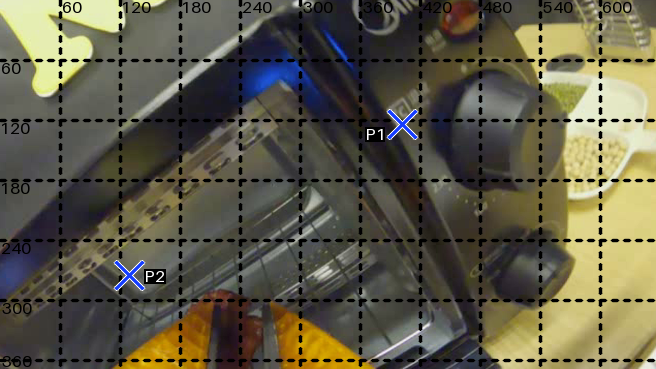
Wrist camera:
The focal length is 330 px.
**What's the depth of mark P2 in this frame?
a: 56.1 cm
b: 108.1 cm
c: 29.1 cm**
c

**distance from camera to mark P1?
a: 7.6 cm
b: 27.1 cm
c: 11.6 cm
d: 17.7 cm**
a

